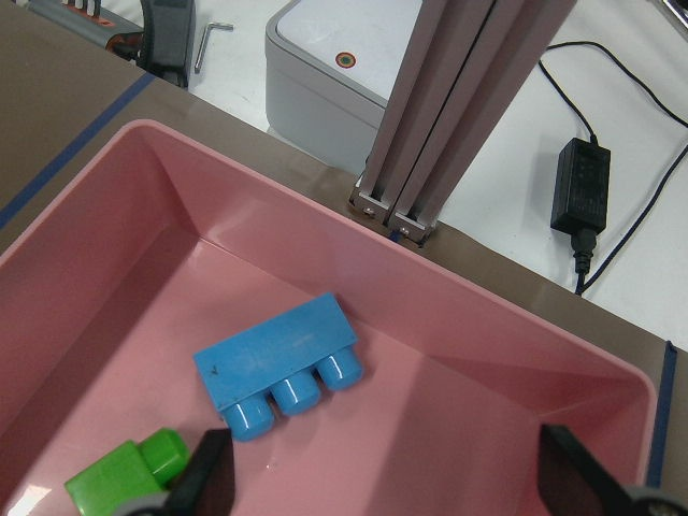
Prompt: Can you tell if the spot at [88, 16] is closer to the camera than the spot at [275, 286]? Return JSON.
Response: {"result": false}

